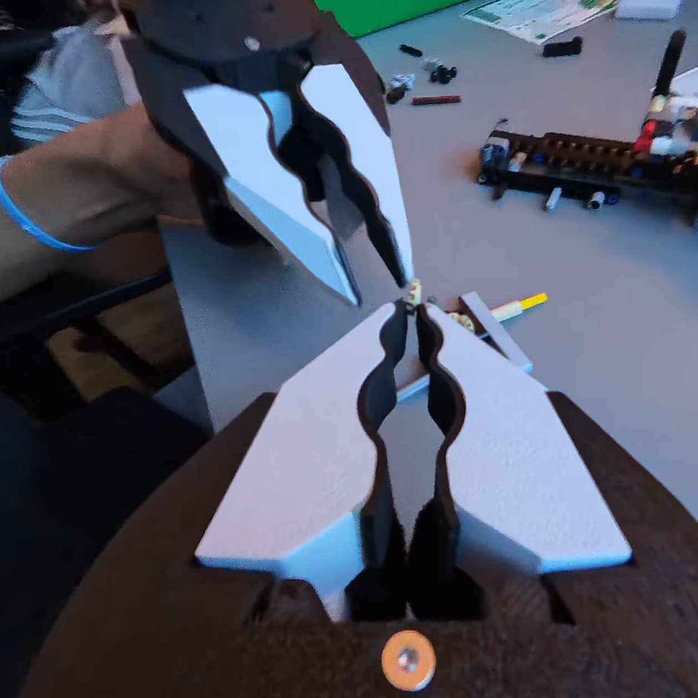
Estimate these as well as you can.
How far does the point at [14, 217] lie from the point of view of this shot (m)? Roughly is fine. 0.32
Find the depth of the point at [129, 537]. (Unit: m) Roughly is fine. 0.07
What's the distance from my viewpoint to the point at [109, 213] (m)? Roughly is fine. 0.32
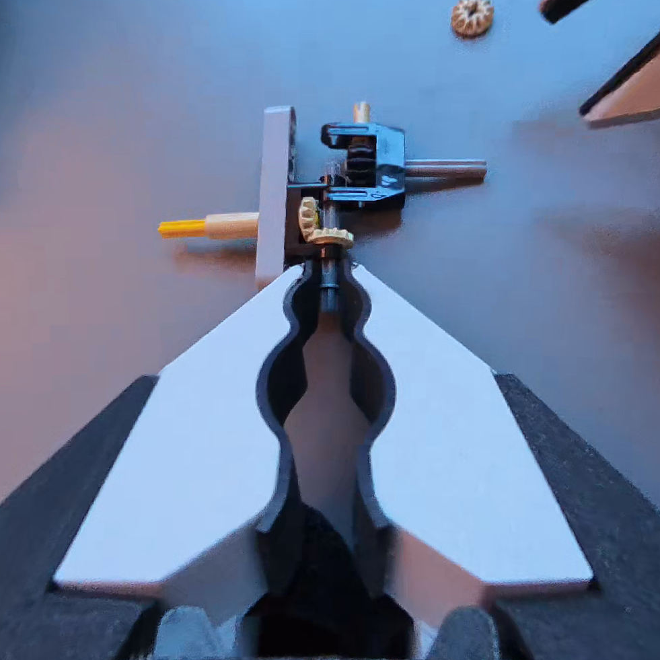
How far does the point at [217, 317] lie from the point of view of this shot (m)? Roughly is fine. 0.16
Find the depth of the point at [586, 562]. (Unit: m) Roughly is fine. 0.07
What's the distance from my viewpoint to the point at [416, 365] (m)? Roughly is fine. 0.10
